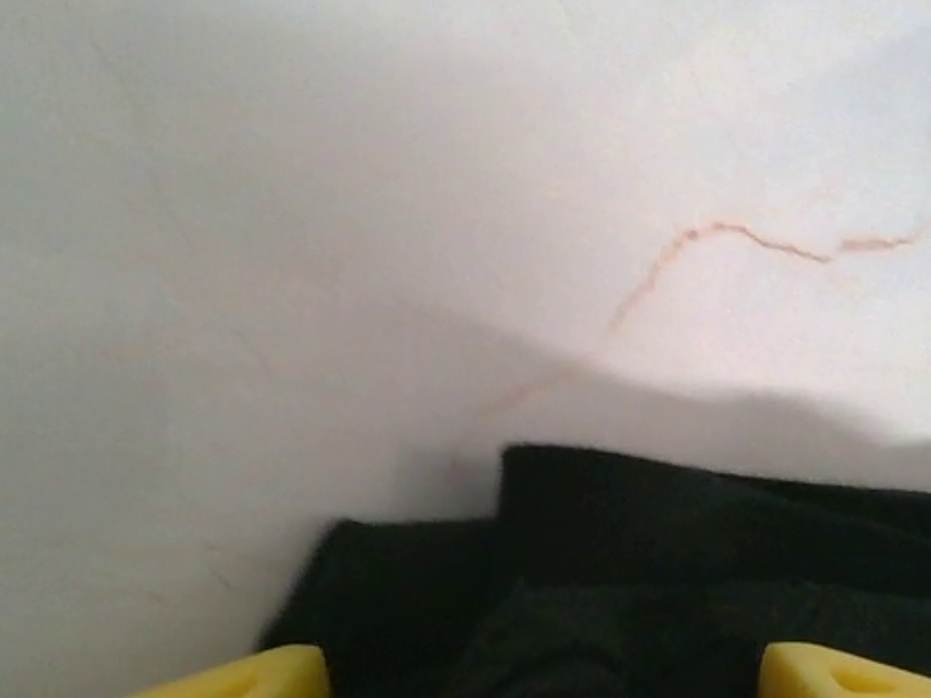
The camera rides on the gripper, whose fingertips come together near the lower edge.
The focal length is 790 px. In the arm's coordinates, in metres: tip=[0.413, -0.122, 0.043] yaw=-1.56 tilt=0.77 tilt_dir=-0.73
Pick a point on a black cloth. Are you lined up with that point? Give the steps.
Black cloth: at (544, 662)
Going straight down, the gripper lands at: (544, 685)
Error right in the image ≈ -0.004 m
Error up in the image ≈ 0.004 m
Image right, in the arm's axes = (cos(yaw), sin(yaw)) = (cos(-1.56), sin(-1.56)) = (0.011, -1.000)
Image up, in the arm's axes = (-sin(yaw), cos(yaw)) = (1.000, 0.011)
Move = error right × image right + error up × image up = -0.004 × (0.011, -1.000) + 0.004 × (1.000, 0.011) = (0.004, 0.004) m
New position = tip + move = (0.413, -0.122) + (0.004, 0.004) = (0.417, -0.118) m
Length of the move = √(0.004² + 0.004²) = 0.006 m
Lined up (within 0.02 m)? 0.006 < 0.02, so yes
